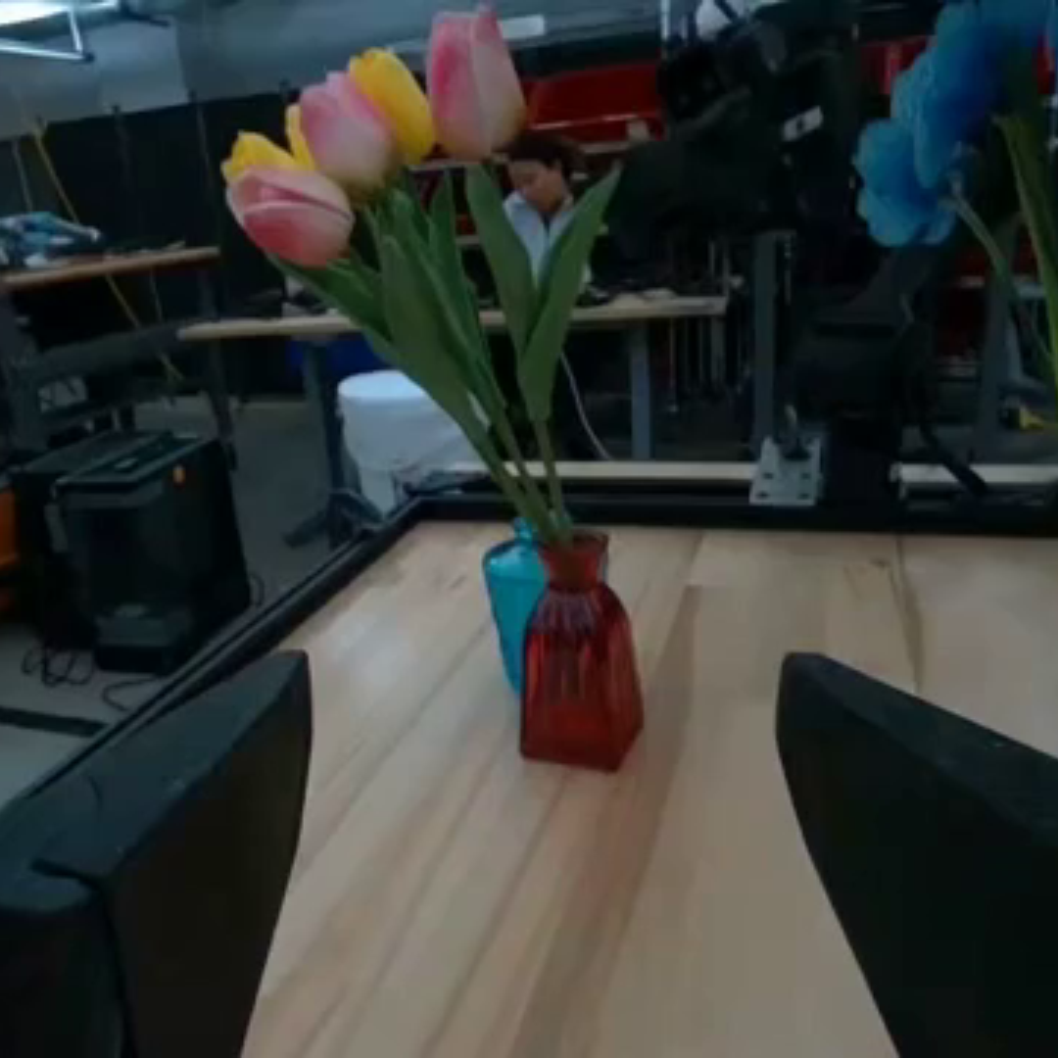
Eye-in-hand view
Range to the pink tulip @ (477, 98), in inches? 13.3 in.
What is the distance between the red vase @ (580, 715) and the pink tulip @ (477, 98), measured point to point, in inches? 10.9 in.
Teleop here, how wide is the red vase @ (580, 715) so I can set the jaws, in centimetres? 5.2 cm.
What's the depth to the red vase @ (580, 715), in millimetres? 461 mm.
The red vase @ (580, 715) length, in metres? 0.116 m.
